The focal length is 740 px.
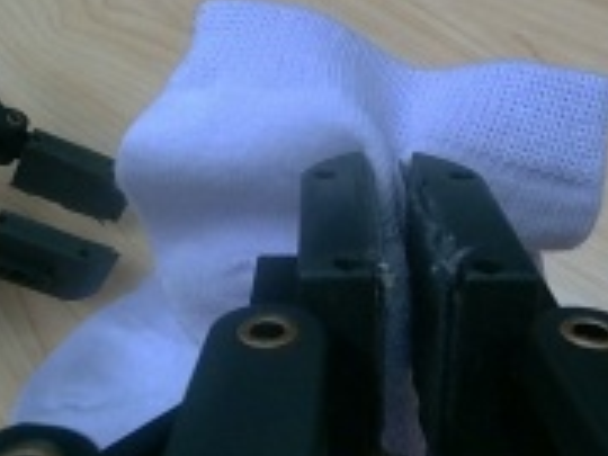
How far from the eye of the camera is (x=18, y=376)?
259 mm

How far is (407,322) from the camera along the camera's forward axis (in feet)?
0.296

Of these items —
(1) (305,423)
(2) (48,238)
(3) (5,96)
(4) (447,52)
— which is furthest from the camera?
(3) (5,96)

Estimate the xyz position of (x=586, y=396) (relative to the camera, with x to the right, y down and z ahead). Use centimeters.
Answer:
(2.4, 1.4, 6.2)

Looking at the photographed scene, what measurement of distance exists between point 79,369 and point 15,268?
0.043m

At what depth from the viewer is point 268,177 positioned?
93 millimetres

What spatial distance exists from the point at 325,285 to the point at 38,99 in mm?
315

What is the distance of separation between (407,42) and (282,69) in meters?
0.250

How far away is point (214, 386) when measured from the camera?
6.5 cm

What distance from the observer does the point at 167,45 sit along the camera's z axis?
0.363 metres

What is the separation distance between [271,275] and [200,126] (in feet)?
0.070

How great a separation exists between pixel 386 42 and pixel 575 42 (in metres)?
0.083

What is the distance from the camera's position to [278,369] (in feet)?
0.219

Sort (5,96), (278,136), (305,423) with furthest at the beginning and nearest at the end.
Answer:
(5,96) → (278,136) → (305,423)

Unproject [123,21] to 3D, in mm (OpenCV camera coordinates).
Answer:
(-95, -109, 381)

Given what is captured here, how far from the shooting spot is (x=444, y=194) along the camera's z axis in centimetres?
8.9

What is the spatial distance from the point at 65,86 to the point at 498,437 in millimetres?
322

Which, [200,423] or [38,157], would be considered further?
[38,157]

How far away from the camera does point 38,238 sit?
8.97 inches

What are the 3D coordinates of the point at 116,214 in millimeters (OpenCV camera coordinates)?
(-68, -5, 267)

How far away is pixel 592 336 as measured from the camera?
72 mm

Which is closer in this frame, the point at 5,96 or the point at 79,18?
the point at 5,96
